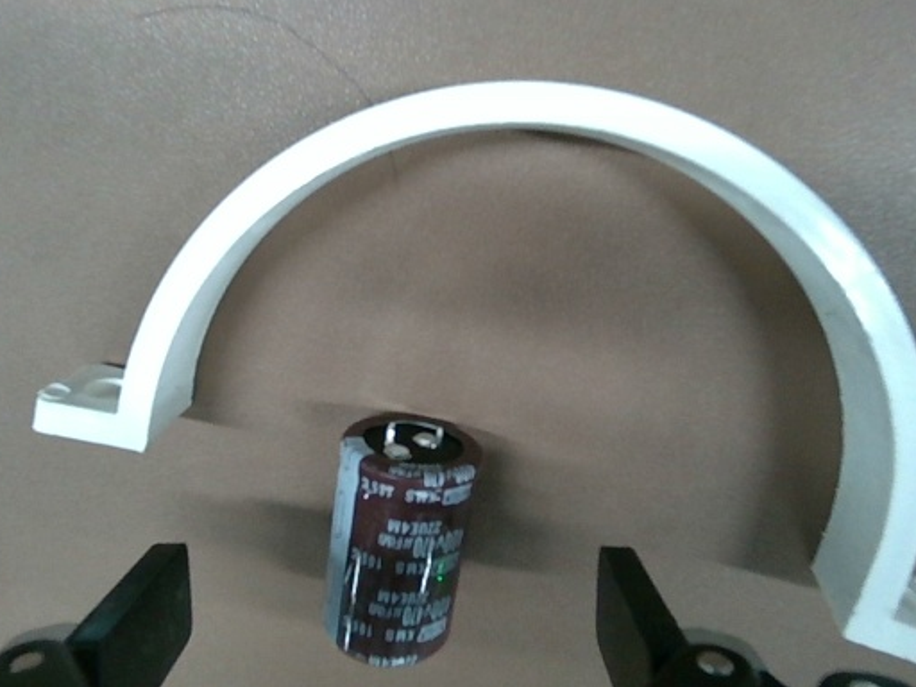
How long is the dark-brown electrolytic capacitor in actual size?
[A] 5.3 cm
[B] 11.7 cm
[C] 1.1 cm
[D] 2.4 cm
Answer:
A
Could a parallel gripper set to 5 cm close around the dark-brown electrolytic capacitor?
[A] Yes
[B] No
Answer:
A
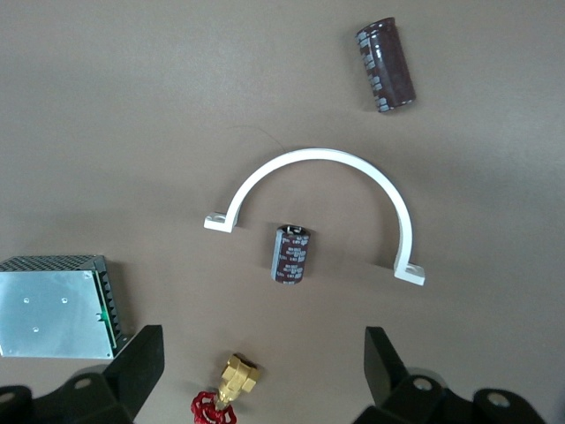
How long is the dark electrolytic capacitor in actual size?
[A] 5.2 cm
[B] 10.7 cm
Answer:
A
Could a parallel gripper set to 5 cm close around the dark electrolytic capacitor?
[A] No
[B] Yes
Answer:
B
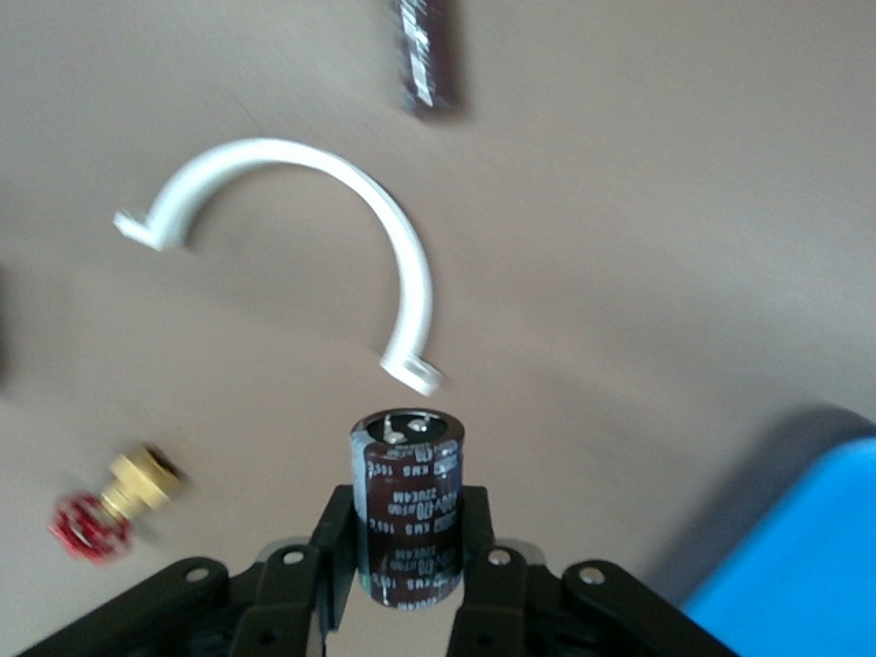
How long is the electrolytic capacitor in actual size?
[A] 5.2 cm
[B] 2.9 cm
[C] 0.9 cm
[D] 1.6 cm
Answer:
A
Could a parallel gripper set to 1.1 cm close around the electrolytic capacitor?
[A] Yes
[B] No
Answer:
B
